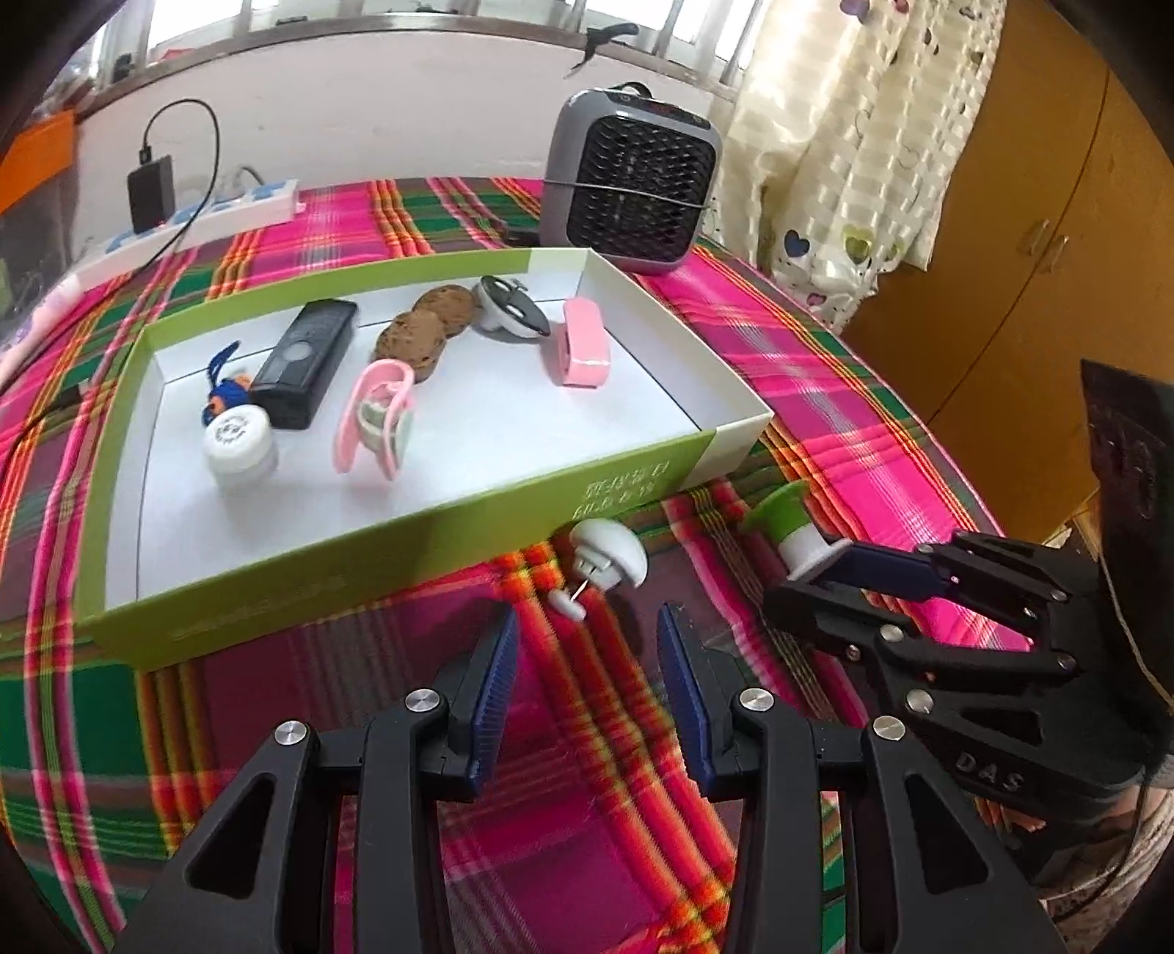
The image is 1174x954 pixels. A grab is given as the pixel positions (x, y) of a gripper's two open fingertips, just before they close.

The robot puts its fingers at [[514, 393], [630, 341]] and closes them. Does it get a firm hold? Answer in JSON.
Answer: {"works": false, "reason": "blocked"}

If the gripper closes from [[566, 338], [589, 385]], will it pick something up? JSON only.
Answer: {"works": false, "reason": "finger_hits_object"}

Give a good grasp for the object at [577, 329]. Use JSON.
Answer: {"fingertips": [[533, 354], [616, 360]]}

